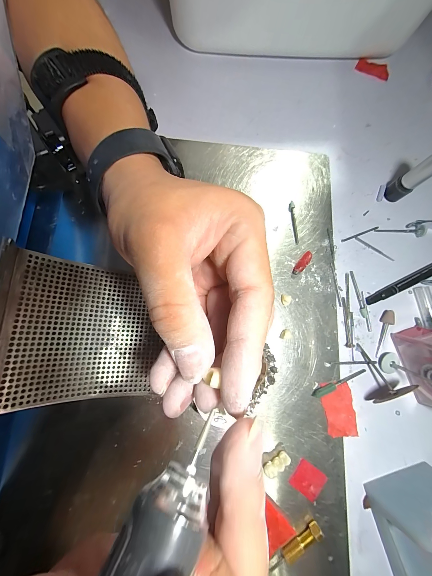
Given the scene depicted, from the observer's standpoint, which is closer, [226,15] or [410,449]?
[410,449]

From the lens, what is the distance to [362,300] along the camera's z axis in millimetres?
211

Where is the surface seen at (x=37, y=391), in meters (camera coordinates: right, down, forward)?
(-0.115, 0.067, 0.141)

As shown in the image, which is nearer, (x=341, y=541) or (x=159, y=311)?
(x=159, y=311)

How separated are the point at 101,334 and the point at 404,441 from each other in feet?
0.886

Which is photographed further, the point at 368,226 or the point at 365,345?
the point at 368,226

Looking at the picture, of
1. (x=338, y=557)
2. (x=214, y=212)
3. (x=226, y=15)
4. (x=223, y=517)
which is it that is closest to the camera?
(x=223, y=517)

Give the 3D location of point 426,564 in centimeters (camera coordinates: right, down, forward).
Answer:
(16.1, 21.1, 16.7)

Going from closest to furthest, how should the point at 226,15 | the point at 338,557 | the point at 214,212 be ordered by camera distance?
the point at 214,212 → the point at 338,557 → the point at 226,15

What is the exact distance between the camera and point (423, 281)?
0.698 feet

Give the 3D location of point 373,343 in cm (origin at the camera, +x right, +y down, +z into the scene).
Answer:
(14.7, 5.2, 20.4)

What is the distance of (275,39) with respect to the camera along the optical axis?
0.798ft

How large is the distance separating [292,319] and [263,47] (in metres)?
0.308

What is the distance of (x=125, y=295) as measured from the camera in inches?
7.17

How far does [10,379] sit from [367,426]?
0.269 meters

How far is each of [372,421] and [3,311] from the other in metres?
0.289

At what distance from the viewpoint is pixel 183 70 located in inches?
10.69

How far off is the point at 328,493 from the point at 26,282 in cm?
27.5

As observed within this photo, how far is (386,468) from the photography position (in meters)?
0.185

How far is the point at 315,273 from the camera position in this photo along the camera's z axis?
0.213 meters

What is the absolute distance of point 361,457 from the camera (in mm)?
184

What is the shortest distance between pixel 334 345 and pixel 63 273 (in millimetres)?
233

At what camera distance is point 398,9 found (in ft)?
0.728
